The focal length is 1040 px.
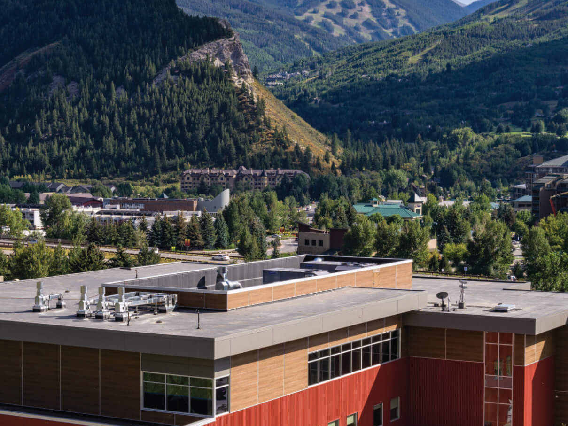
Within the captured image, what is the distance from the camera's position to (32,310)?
4813 cm

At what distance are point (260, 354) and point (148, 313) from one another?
6.85m

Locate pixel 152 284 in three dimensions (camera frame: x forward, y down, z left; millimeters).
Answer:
(53939, 3749, 6820)

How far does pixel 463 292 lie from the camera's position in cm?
6254

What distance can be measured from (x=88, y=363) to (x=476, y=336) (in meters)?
21.2

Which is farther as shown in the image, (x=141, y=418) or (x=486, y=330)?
(x=486, y=330)

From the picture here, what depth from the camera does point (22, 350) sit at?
4443 centimetres

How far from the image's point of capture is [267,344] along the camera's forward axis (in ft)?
143

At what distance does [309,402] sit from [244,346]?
6802mm

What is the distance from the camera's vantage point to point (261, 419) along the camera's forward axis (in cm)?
4420

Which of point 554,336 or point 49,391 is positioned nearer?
point 49,391

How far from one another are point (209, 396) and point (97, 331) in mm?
5340

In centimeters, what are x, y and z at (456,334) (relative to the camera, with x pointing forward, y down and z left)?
(5450, 637, -905)

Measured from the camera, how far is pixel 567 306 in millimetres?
57730

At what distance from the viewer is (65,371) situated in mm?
43821

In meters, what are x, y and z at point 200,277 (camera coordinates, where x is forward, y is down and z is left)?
(59.90, 3.73, 4.80)

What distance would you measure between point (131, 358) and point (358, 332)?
13.1 meters

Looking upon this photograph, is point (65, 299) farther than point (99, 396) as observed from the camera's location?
Yes

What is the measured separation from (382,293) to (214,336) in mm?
16984

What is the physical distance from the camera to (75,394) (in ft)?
143

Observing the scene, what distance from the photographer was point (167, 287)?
52.4m
